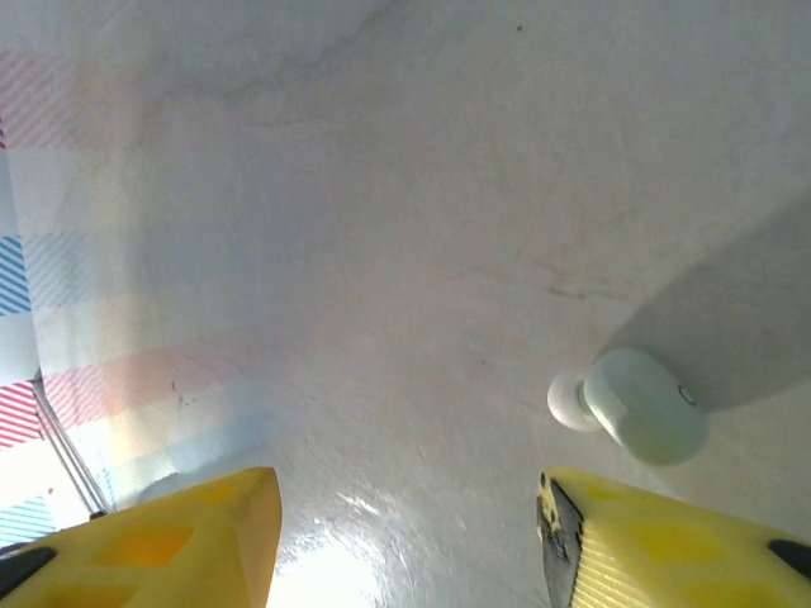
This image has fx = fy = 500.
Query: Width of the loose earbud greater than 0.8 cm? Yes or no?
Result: yes
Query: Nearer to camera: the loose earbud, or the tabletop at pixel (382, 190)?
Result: the loose earbud
